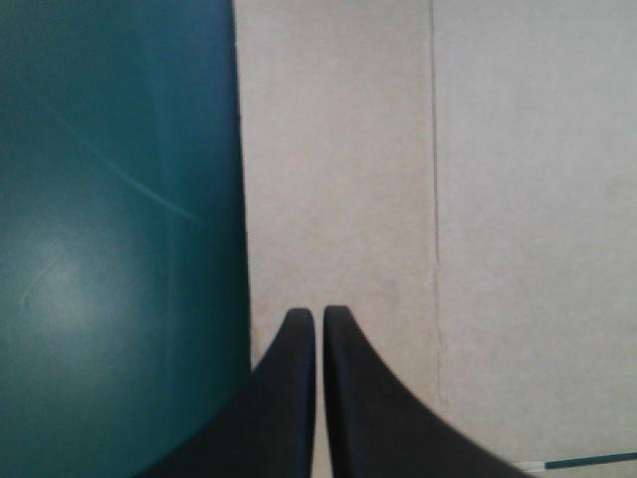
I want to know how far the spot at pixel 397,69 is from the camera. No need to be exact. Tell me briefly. The camera sees the spot at pixel 397,69 at a depth of 0.24 m.
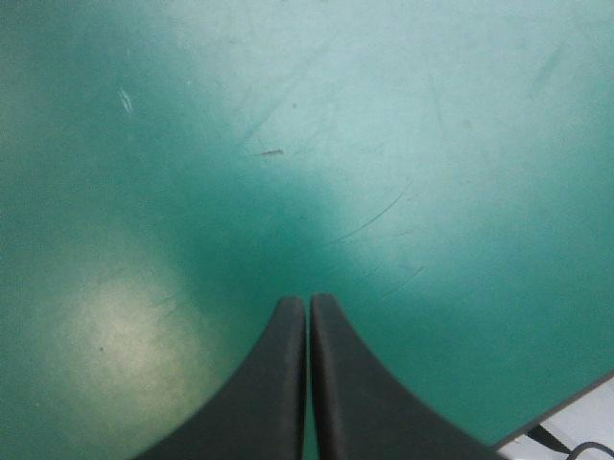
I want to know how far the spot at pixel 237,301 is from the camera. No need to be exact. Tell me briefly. The camera sees the spot at pixel 237,301 at a depth of 0.16 m.
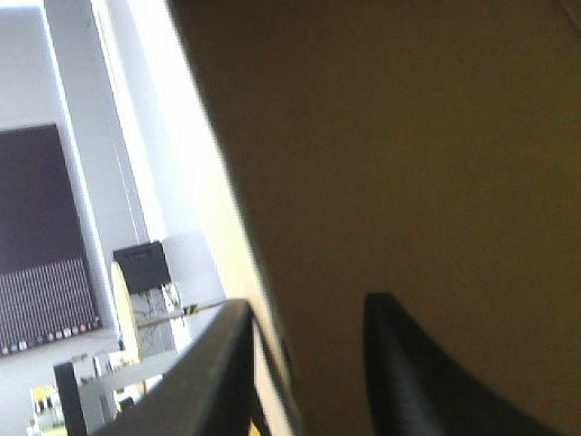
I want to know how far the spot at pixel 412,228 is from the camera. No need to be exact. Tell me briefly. The camera sees the spot at pixel 412,228 at a depth of 0.16 m.
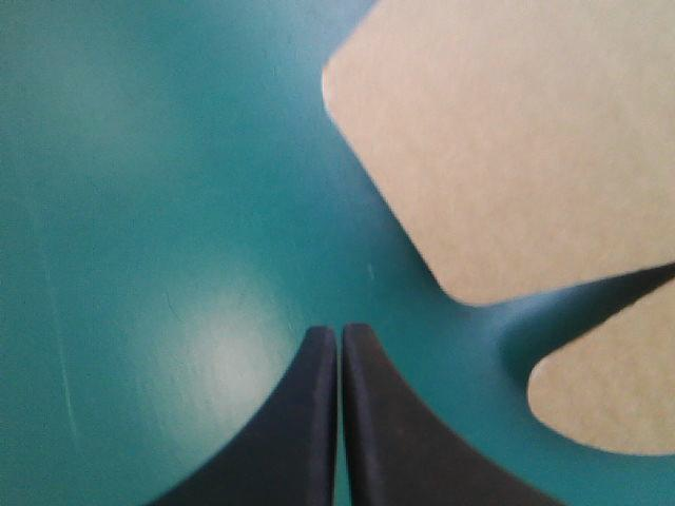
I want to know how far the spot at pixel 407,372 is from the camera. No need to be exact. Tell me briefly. The camera sees the spot at pixel 407,372 at a depth of 0.27 m.
